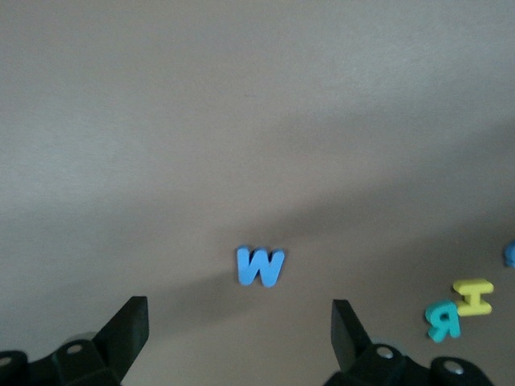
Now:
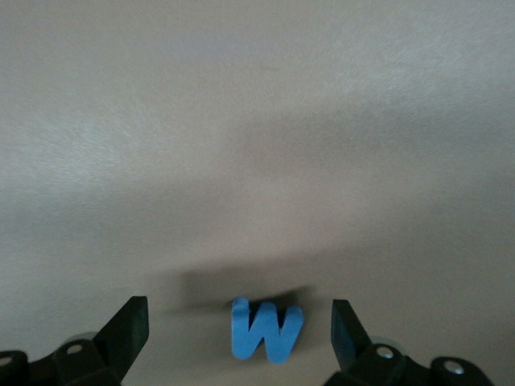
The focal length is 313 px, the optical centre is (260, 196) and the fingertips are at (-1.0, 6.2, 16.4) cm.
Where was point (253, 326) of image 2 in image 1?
[252, 263]
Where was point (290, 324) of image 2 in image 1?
[276, 260]
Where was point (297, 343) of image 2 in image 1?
[282, 271]
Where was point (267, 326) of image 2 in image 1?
[261, 262]
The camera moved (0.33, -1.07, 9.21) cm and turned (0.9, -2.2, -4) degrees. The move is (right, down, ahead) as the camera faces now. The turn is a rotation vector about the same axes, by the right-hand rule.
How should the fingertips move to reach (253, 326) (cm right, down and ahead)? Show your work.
In image 1: (252, 263)
Lens distortion: small
With the camera's turn undone = (252, 263) rotated by (-0.9, 2.2, 4) degrees = (259, 268)
Disparity in y = 268 - 326 = -58 px
Pixels from centre = 268 - 196 = 72 px
Depth = (focal length * move down - pixels from centre * move ahead) / disparity = (313 * (-1.07) - 72 * 9.21) / (-58) = (-334.91 - 663.12) / (-58) = -998.03 / (-58) = 17.2 cm
Right of the camera = (x - centre x) * depth / focal length = (253 - 260) * 17.2 / 313 = -0.4 cm
Down from the camera = (y - centre y) * depth / focal length = (326 - 196) * 17.2 / 313 = 7.1 cm
From the fingertips = (right, down, depth) - fingertips = (-0.4, 7.1, 17.2) - (-1.0, 6.2, 16.4) = (0.6, 0.9, 0.8) cm
If I closed now, would that point be between the fingertips? maybe
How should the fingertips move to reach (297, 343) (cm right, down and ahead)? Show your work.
In image 1: (282, 271)
Lens distortion: small
With the camera's turn undone = (282, 271) rotated by (-0.9, 2.2, 4) degrees = (289, 278)
Disparity in y = 278 - 343 = -65 px
Pixels from centre = 278 - 196 = 82 px
Depth = (focal length * move down - pixels from centre * move ahead) / disparity = (313 * (-1.07) - 82 * 9.21) / (-65) = (-334.91 - 755.22) / (-65) = -1090.13 / (-65) = 16.8 cm
Right of the camera = (x - centre x) * depth / focal length = (297 - 260) * 16.8 / 313 = 2.0 cm
Down from the camera = (y - centre y) * depth / focal length = (343 - 196) * 16.8 / 313 = 7.9 cm
From the fingertips = (right, down, depth) - fingertips = (2.0, 7.9, 16.8) - (-1.0, 6.2, 16.4) = (3.0, 1.7, 0.4) cm
If I closed now, would that point be between the fingertips? no
